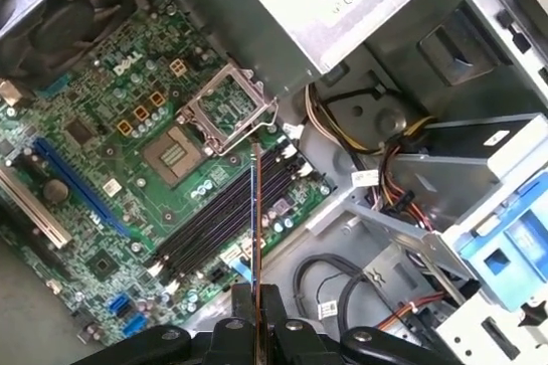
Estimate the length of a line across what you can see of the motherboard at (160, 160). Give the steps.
Actual size ≈ 24.5 cm
Opposite edges: (34, 270), (251, 82)
Size in the image = √((251 − 34)² + (270 − 82)²) = 287 px
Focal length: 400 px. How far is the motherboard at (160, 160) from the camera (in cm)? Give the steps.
Depth = focal length × actual size / size in the image = 400 × 24.5 / 287 = 34.1 cm
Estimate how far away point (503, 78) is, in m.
0.23
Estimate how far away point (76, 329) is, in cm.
33.9
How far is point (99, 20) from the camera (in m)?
0.26
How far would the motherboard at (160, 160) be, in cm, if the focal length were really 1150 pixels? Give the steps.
Depth = focal length × actual size / size in the image = 1150 × 24.5 / 287 = 98.2 cm
